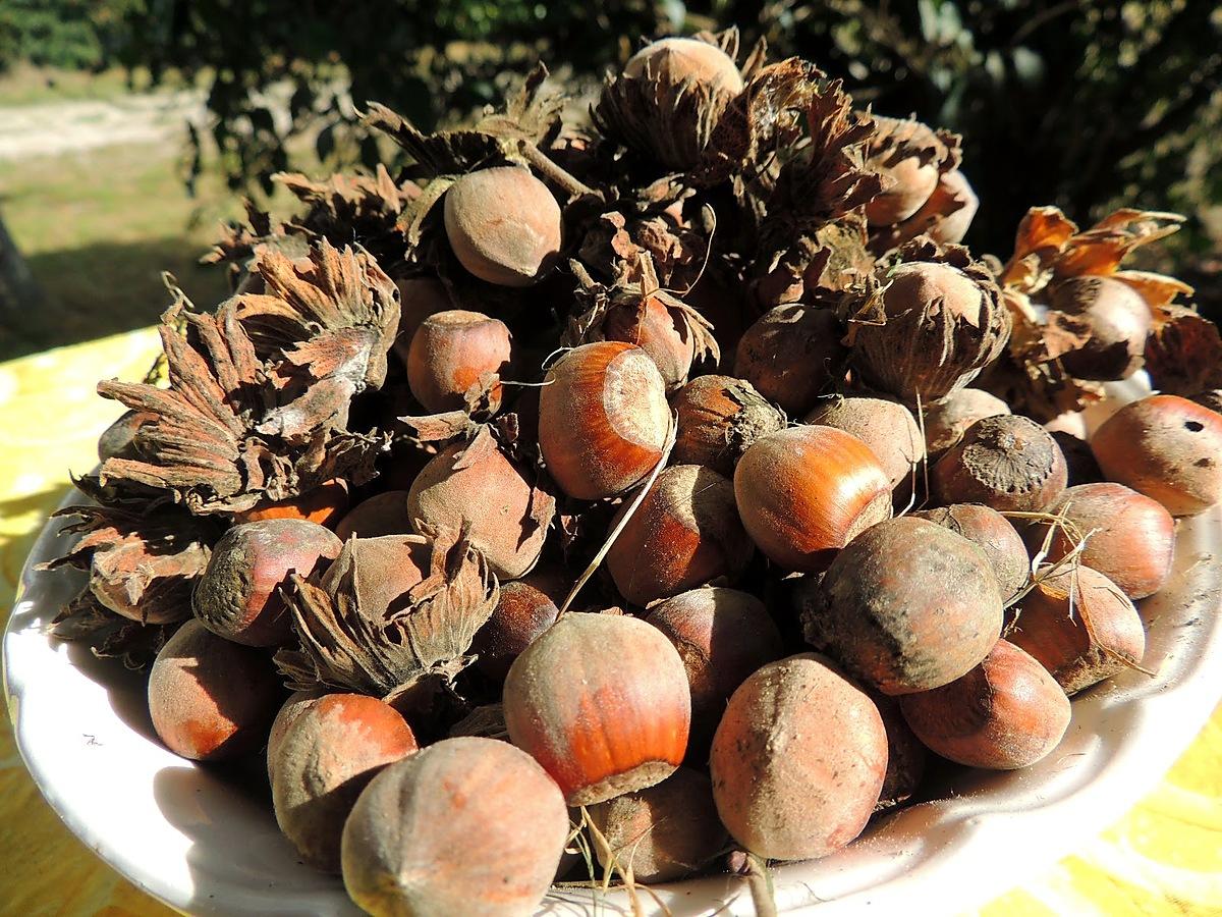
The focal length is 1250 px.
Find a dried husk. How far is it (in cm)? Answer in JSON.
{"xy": [264, 387], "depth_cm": 15.1}
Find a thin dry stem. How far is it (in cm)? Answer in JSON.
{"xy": [624, 516], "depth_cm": 14.2}
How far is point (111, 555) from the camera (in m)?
0.15
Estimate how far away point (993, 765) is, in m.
0.13
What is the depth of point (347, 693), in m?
0.13
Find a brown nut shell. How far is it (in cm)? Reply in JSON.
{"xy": [796, 760], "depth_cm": 12.2}
